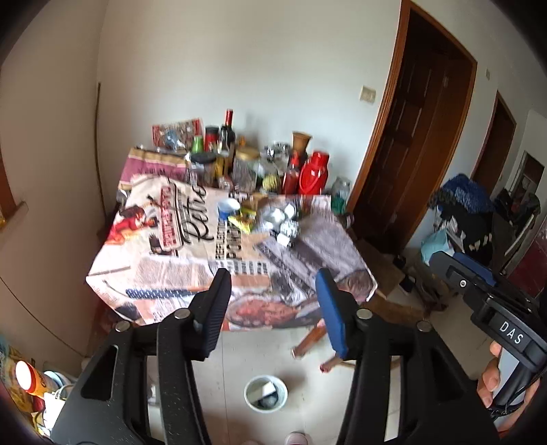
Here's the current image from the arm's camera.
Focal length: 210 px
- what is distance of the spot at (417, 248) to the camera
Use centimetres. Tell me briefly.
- In this image, the depth of the spot at (417, 248) is roughly 160.2 cm.
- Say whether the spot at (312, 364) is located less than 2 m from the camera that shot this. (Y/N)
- Y
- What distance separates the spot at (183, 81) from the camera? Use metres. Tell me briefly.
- In camera coordinates, the spot at (183, 81) has a depth of 0.725 m.
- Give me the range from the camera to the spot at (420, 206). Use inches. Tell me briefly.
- Looking through the camera, the spot at (420, 206) is about 58.2 in away.
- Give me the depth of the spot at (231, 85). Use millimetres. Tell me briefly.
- Looking through the camera, the spot at (231, 85) is about 785 mm away.
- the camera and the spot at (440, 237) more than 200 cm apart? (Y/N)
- N
